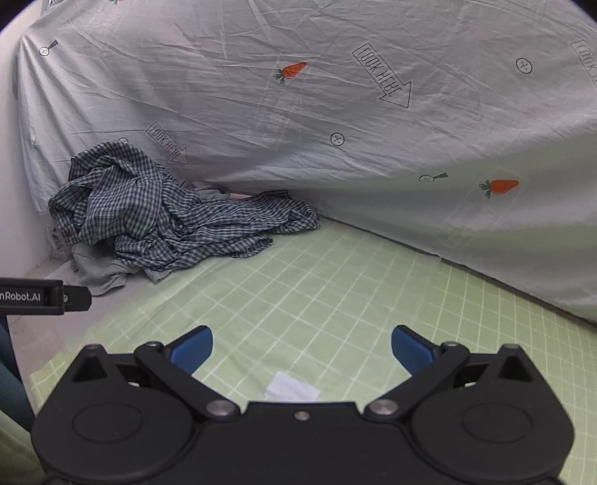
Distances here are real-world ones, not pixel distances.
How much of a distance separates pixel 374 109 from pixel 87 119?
0.588 metres

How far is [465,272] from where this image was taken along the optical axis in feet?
1.588

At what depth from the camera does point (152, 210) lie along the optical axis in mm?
446

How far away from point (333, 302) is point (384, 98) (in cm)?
35.8

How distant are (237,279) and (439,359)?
1.338 ft

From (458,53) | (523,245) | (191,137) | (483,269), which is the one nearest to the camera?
(458,53)

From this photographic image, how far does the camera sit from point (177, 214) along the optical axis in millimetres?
494

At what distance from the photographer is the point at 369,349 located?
0.356m

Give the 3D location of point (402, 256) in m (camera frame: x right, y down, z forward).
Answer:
(0.187, -0.012, 0.517)

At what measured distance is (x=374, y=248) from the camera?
1.745 ft

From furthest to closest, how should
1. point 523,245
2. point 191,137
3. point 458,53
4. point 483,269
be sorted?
point 191,137 → point 483,269 → point 523,245 → point 458,53

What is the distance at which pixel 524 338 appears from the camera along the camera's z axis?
1.158 ft

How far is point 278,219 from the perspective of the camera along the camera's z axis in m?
0.559

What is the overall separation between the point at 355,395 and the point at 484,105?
465mm

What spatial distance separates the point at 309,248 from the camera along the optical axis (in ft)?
1.730

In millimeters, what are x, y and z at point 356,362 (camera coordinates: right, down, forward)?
(66, 129, 341)

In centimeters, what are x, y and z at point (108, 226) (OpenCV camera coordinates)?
(-34.7, -6.3, 40.1)

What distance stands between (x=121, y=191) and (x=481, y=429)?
561 millimetres

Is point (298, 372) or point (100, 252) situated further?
point (100, 252)

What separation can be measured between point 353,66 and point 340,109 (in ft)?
0.293

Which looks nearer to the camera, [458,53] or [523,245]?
[458,53]

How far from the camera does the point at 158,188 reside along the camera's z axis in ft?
1.545

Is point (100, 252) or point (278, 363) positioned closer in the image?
point (278, 363)
